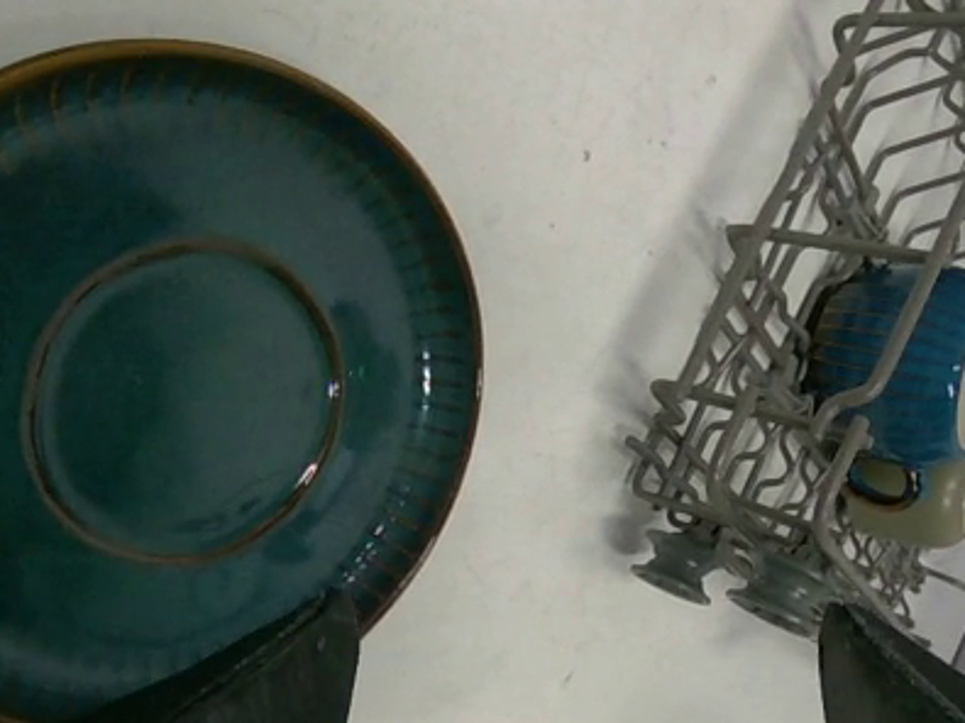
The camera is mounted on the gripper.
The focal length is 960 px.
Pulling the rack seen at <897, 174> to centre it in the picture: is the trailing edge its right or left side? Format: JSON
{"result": "right"}
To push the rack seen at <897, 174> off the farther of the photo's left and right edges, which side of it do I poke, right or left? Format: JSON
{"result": "right"}
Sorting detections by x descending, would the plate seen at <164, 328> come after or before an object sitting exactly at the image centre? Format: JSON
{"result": "after"}
